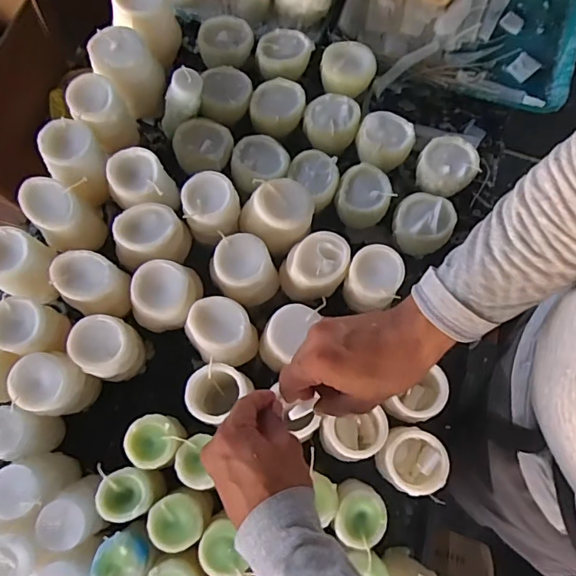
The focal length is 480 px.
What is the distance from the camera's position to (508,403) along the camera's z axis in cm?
47.8

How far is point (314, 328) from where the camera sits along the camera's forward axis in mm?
398

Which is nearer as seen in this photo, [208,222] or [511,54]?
[208,222]

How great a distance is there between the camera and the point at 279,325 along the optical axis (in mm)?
505

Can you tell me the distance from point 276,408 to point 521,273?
0.234 metres

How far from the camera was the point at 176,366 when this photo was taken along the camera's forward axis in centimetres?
61.1

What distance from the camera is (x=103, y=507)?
451mm

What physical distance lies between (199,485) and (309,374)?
175 millimetres

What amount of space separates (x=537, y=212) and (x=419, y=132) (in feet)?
1.191

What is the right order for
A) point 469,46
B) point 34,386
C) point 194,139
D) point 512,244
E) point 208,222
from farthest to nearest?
point 469,46, point 194,139, point 208,222, point 34,386, point 512,244

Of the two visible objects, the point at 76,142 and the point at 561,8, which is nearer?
the point at 76,142

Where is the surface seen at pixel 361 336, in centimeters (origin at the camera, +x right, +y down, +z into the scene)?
(5.9, 3.9, 38.6)

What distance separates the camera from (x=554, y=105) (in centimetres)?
65.9

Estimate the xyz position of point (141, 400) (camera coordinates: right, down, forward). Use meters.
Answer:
(-0.179, 0.138, 0.587)

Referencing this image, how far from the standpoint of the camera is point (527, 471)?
43.5 cm

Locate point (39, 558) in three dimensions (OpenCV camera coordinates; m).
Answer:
(-0.228, 0.247, 0.440)

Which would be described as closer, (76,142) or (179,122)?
(76,142)

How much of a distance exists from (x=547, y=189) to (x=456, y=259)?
0.257ft

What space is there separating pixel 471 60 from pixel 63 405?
697 mm

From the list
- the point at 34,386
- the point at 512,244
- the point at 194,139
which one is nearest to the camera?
the point at 512,244

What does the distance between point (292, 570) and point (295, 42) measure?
602 millimetres

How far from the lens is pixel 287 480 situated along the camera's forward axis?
363 millimetres

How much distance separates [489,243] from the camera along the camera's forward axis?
1.181ft
